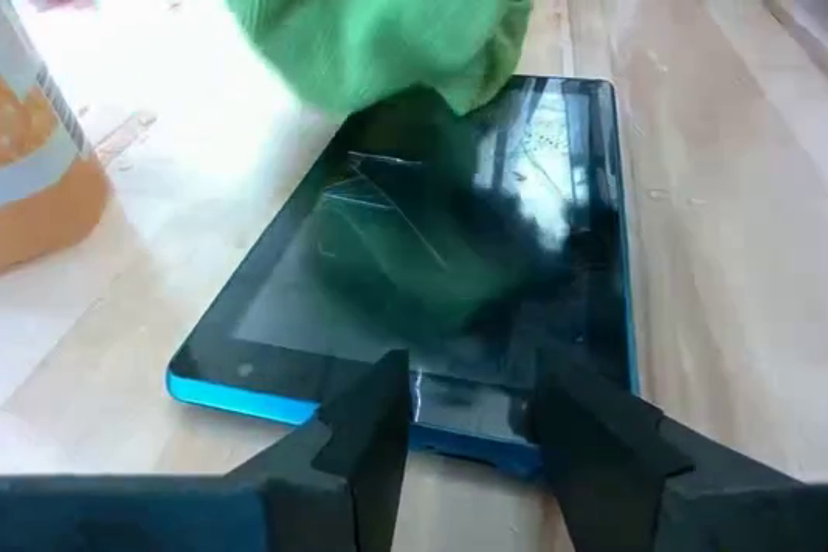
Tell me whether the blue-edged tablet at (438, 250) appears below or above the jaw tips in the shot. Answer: The blue-edged tablet at (438, 250) appears above the jaw tips in the shot.
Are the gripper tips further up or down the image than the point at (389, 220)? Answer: The gripper tips are further down in the image.
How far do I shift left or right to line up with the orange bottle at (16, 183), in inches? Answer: Roughly 6 in left for the orange bottle at (16, 183).
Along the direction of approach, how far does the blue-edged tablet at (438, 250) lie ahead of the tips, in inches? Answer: 2 in more.
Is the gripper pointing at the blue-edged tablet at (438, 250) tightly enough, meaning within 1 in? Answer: yes
